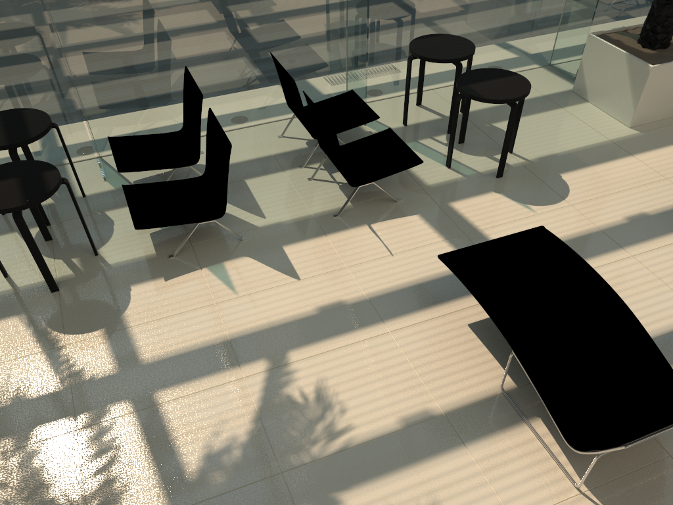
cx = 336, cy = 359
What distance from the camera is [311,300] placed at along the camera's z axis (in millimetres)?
4531

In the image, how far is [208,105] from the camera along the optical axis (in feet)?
20.0

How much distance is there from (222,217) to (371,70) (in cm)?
274

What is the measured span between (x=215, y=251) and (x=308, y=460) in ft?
7.43

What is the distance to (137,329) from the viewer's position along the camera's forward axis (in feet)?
14.3

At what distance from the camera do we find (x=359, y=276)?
186 inches

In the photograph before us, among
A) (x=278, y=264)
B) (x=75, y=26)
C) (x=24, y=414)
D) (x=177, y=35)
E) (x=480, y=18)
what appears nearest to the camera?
(x=24, y=414)

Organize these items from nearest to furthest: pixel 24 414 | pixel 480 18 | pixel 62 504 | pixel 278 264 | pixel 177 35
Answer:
1. pixel 62 504
2. pixel 24 414
3. pixel 278 264
4. pixel 177 35
5. pixel 480 18

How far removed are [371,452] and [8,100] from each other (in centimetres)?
477

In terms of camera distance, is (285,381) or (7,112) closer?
(285,381)

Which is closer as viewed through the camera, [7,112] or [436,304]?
[436,304]

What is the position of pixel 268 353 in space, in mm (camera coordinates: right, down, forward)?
(-495, -42, 4166)

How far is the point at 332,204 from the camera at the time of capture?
5.41 metres

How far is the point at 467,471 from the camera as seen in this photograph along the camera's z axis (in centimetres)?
350

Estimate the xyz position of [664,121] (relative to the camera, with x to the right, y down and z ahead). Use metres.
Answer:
(3.65, -2.65, 6.38)

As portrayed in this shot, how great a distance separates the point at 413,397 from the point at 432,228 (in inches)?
76.0

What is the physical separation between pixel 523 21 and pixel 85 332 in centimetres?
614

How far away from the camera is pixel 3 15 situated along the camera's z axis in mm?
4897

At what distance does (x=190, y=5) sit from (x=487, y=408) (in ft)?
15.2

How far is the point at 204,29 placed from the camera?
556 centimetres

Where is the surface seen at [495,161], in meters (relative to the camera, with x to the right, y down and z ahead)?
(1.63, -2.03, 5.87)

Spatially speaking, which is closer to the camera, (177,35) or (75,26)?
(75,26)

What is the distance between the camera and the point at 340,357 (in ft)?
13.6
